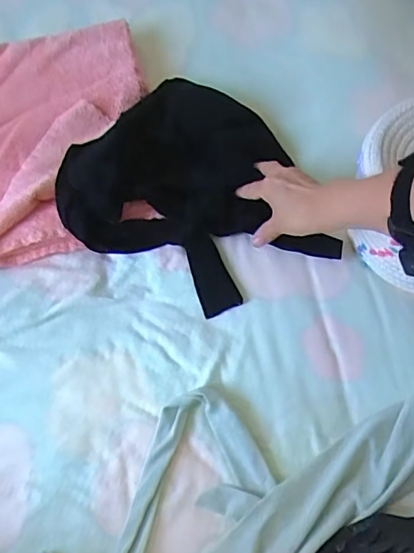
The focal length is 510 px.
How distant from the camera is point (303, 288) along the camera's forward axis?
0.578 m

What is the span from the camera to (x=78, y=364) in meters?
0.566

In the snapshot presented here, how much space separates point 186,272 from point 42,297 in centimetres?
17.1

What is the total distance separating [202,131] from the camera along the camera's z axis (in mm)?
631

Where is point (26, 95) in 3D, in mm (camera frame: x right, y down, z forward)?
(-238, -239, 680)

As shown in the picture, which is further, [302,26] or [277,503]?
[302,26]

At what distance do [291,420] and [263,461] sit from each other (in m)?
0.053

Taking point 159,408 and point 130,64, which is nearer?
point 159,408

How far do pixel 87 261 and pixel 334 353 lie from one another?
12.02 inches

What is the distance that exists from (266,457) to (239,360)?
0.104 meters

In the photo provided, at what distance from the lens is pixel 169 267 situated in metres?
0.603

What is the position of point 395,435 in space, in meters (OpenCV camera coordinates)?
(0.187, 0.158, 0.502)

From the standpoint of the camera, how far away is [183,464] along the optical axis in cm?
51.8

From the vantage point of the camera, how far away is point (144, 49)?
733 mm

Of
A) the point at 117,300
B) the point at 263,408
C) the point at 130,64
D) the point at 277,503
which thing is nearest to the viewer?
the point at 277,503

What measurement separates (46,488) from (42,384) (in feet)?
0.344

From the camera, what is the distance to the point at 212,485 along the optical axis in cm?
51.3

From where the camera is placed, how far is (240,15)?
0.759 meters

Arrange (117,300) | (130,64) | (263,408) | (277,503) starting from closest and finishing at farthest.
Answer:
(277,503) → (263,408) → (117,300) → (130,64)

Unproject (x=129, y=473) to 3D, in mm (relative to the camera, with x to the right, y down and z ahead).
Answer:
(-77, 198, 519)

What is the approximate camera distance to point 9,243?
0.597 metres

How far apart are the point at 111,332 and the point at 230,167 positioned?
0.790 feet

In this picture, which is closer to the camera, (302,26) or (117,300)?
(117,300)
